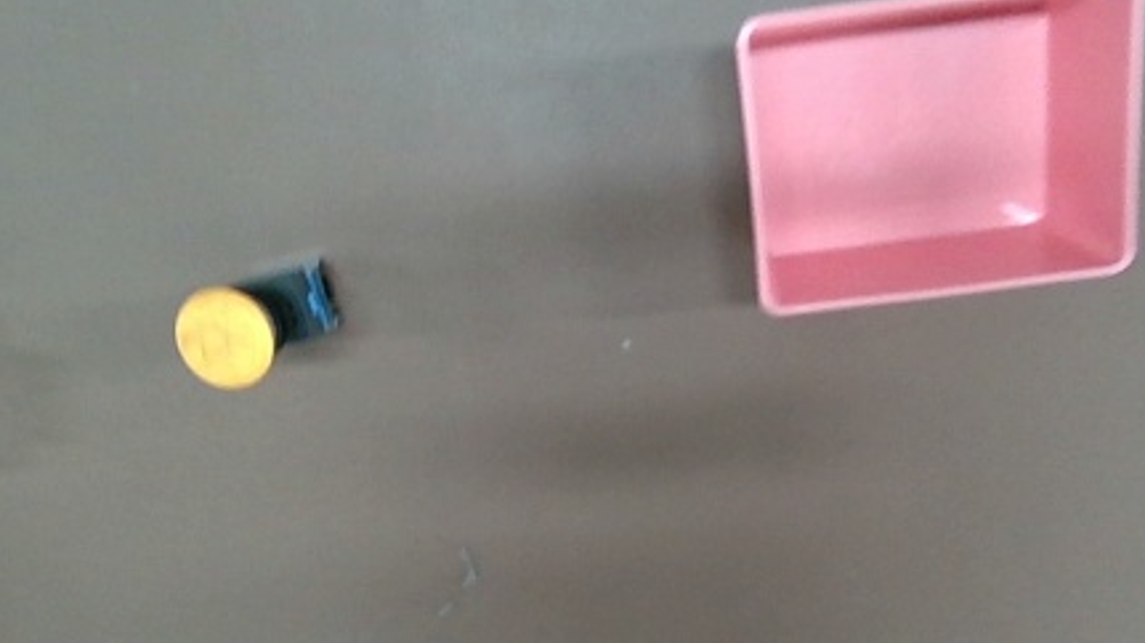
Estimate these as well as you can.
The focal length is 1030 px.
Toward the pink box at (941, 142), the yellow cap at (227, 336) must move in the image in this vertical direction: up.
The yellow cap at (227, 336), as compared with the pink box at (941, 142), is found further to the left in the image.
